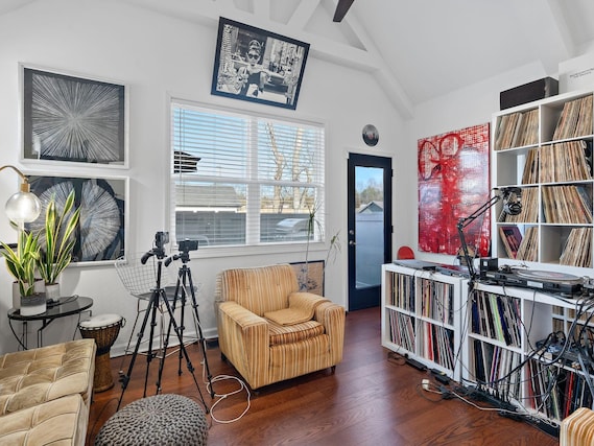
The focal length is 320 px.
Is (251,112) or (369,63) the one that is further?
(369,63)

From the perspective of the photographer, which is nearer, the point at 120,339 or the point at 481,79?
the point at 120,339

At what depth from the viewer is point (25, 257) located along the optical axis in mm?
2264

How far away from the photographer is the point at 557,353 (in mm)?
1976

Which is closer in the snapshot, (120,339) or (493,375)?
(493,375)

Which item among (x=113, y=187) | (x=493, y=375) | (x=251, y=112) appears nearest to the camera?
(x=493, y=375)

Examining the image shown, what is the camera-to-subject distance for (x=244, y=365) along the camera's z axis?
7.70 ft

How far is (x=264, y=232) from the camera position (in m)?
3.84

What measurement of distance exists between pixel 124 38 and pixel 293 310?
3.00m

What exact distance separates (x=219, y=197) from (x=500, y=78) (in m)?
3.48

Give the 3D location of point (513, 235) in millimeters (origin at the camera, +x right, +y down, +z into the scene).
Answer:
(2072, 121, 3183)

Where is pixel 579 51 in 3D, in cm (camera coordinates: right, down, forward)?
(269, -163, 318)

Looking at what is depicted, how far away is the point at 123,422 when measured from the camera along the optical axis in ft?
4.75

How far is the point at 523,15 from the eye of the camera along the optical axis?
10.5ft

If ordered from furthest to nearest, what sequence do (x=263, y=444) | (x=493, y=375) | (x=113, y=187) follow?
(x=113, y=187), (x=493, y=375), (x=263, y=444)

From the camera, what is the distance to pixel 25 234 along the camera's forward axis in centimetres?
248

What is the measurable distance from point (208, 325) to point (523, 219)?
3223 millimetres

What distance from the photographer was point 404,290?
304 centimetres

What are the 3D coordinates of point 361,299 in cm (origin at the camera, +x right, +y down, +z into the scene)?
(91, 108, 458)

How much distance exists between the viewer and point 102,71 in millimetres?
2864

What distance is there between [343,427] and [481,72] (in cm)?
405

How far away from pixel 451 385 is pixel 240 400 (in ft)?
5.26

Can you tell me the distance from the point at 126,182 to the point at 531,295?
3291 mm
